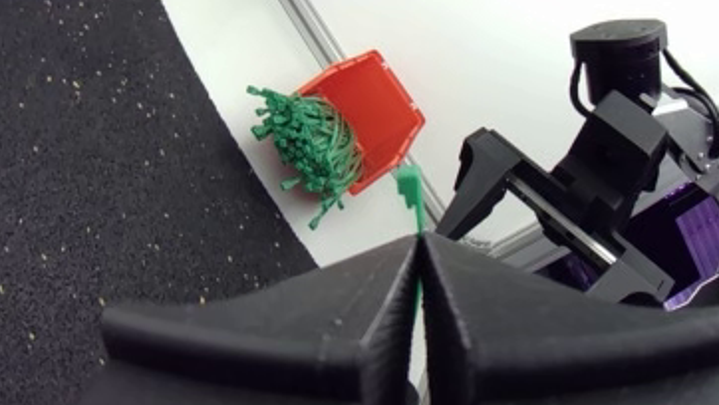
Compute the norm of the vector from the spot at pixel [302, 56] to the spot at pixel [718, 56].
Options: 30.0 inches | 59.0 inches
30.0 inches
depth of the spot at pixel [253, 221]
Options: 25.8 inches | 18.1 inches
18.1 inches
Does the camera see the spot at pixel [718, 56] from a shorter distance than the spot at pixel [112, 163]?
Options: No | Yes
No
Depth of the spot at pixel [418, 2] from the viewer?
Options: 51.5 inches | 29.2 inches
29.2 inches
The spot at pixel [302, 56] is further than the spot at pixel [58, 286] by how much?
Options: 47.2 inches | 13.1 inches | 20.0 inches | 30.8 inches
20.0 inches
